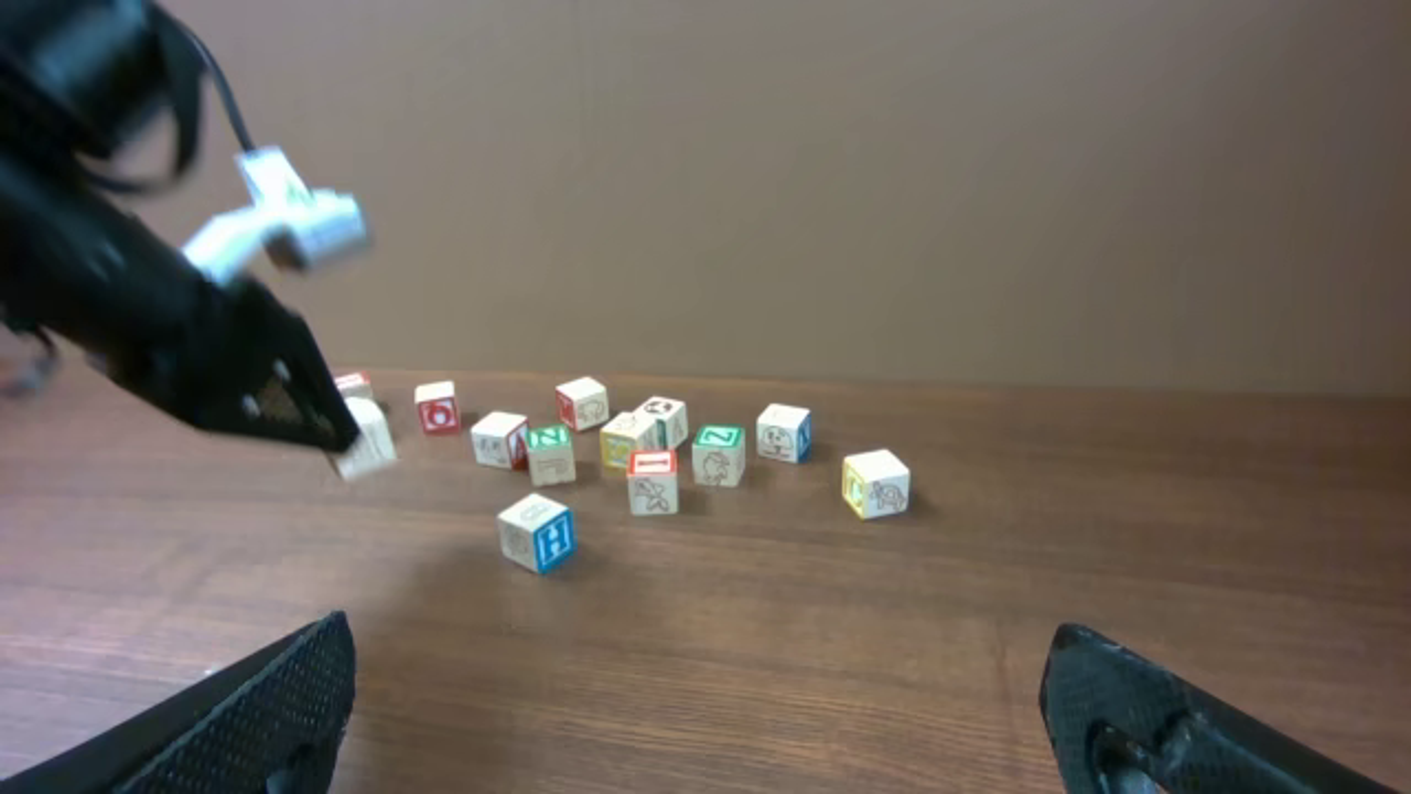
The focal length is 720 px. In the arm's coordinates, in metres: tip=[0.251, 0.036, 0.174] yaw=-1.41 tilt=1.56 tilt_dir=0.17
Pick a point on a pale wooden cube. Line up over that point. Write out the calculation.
Pale wooden cube: at (653, 492)
Spot straight below the gripper: below the picture
Gap right in the picture ≈ -0.039 m
Gap up in the picture ≈ 0.311 m
Picture right, in the arm's axes = (cos(yaw), sin(yaw)) = (cos(-1.41), sin(-1.41)) = (0.160, -0.987)
Picture up, in the arm's axes = (-sin(yaw), cos(yaw)) = (0.987, 0.160)
Move = gap right × picture right + gap up × picture up = -0.039 × (0.160, -0.987) + 0.311 × (0.987, 0.160) = (0.301, 0.088) m
Target = tip + move = (0.251, 0.036) + (0.301, 0.088) = (0.552, 0.124) m
Length of the move = √(0.301² + 0.088²) = 0.314 m
Lined up before moving (within 0.02 m)? 0.314 ≥ 0.02, so no
